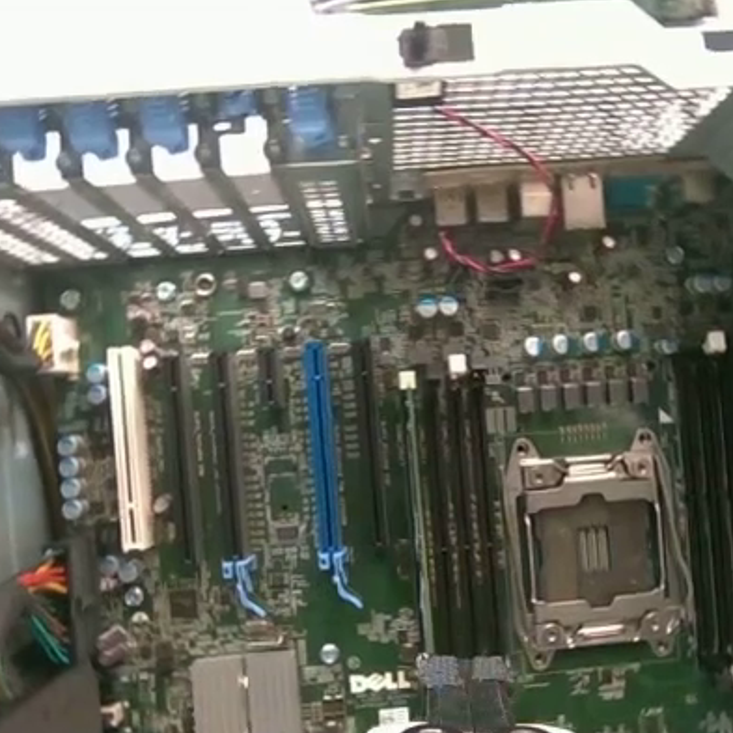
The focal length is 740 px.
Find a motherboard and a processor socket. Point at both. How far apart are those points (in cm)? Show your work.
Motherboard: at (349, 465), depth ~ 33.1 cm
Processor socket: at (599, 567), depth ~ 33.3 cm
Difference across the image ~ 12.2 cm
Depth difference = 33.3 - 33.1 = 0.2 cm
Distance = sqrt(difference across the image**2 + depth difference**2) = sqrt(12.2**2 + 0.2**2) = 12.2 cm
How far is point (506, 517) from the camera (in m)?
0.332
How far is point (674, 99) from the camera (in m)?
0.248
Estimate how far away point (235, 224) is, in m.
0.286
